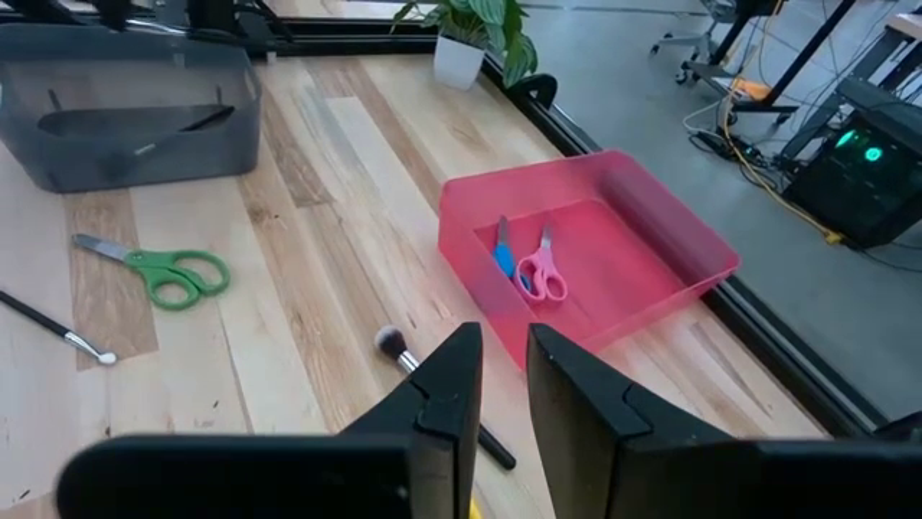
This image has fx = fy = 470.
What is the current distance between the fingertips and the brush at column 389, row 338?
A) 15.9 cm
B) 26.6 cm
B)
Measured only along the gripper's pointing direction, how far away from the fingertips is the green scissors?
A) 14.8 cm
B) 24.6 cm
B)
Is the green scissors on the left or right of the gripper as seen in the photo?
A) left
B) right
A)
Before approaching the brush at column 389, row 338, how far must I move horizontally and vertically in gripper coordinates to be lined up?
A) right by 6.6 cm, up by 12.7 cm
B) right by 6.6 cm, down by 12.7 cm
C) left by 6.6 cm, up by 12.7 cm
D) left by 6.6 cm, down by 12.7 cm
D)
